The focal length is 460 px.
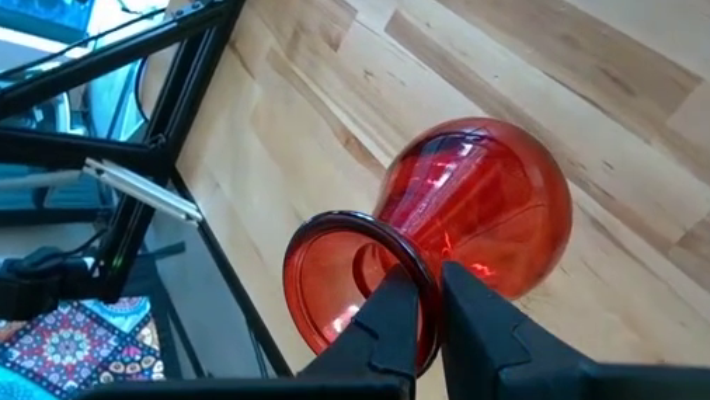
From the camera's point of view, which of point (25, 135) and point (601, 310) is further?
point (25, 135)

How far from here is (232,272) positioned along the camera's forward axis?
0.542 metres

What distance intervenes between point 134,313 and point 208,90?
6.548ft

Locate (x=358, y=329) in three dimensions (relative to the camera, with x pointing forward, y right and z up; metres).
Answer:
(0.071, 0.001, -0.020)

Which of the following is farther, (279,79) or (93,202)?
(93,202)

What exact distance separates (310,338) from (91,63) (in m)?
0.512

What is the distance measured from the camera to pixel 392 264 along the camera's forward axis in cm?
10.8

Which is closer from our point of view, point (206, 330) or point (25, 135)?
point (25, 135)

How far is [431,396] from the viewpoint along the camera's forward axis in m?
0.350

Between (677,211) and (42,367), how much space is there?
229.7 centimetres

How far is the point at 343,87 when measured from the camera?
1.412 ft

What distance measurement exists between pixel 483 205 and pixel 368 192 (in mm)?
277

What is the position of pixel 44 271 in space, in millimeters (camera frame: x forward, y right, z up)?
(673, -443, -102)

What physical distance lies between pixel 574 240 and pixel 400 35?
221 mm

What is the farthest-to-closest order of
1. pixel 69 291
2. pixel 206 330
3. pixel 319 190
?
pixel 206 330 > pixel 69 291 > pixel 319 190

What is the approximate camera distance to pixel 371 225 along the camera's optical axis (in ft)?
0.334

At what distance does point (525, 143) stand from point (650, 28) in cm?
18.2

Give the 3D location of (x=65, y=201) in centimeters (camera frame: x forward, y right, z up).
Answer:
(266.8, -163.6, -0.8)

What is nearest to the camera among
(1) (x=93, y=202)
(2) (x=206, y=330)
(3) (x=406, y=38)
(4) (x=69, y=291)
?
(3) (x=406, y=38)

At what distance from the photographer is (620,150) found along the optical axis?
0.870ft

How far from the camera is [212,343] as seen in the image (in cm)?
212.2

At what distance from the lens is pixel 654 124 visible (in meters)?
0.254

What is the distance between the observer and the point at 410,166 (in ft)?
0.462
